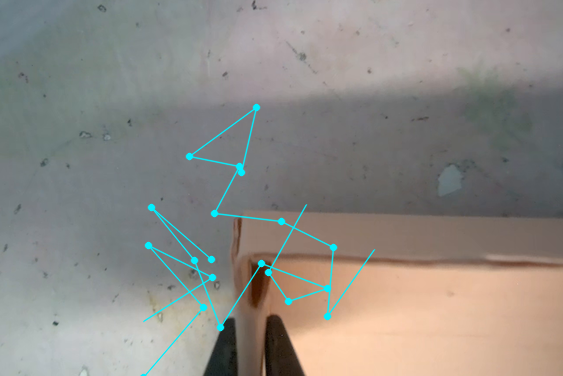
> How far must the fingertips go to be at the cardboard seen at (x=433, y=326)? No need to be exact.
70 mm
